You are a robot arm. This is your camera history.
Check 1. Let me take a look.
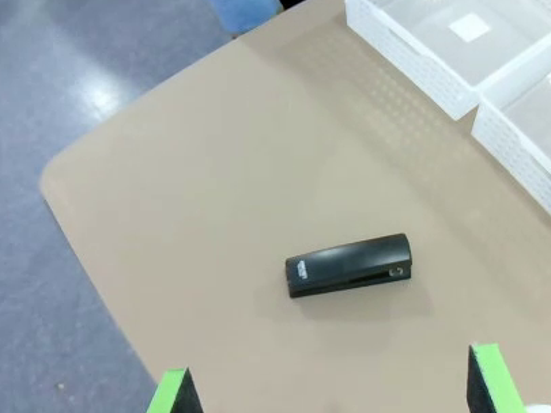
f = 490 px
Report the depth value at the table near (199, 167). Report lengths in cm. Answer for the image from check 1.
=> 53.2 centimetres
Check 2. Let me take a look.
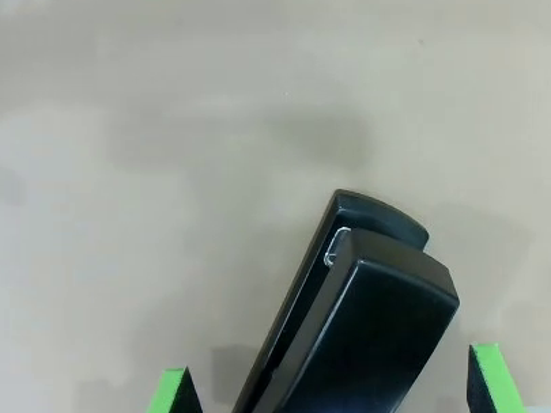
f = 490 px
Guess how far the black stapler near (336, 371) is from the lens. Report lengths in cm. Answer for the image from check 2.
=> 10.9 centimetres
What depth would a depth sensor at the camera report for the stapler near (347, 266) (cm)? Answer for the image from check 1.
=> 43.1 centimetres
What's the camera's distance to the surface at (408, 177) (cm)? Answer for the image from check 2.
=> 15.4 centimetres
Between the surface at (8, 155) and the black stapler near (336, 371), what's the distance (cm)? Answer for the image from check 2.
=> 12.7 centimetres
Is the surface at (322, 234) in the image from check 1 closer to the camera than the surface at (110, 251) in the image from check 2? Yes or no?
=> no
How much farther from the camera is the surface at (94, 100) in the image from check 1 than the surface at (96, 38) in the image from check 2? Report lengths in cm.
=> 162.3 centimetres
